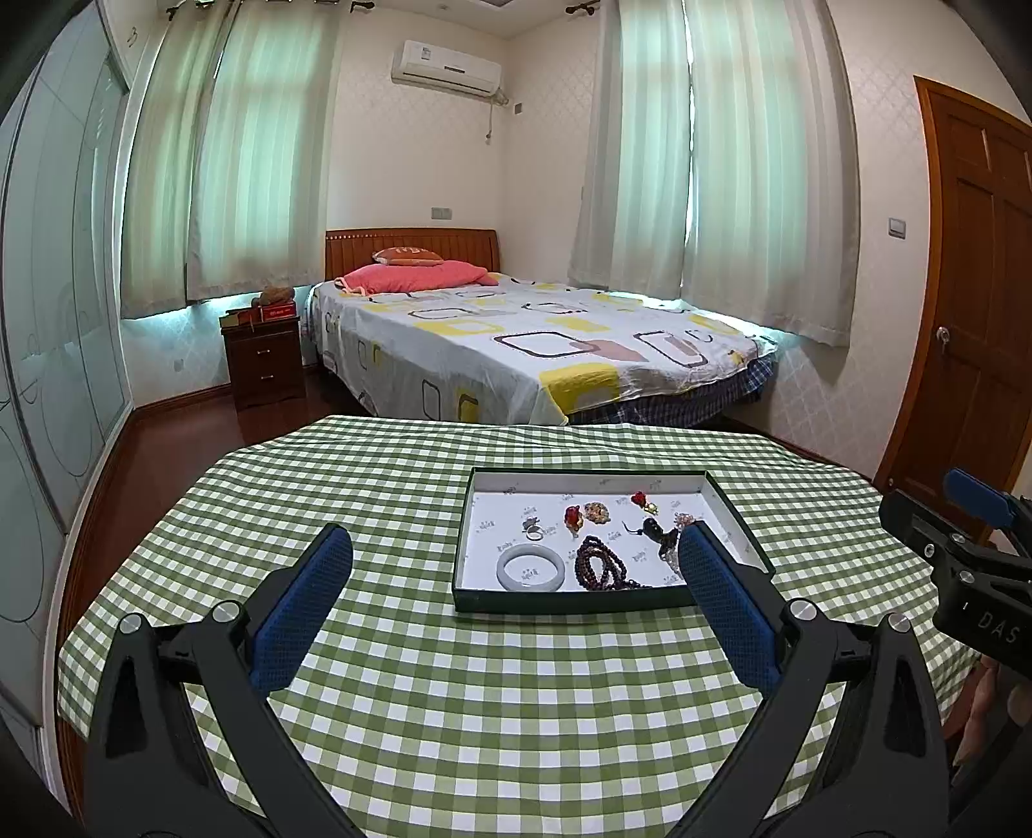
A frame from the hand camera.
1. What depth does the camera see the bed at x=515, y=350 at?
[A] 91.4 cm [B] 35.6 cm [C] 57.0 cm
[A]
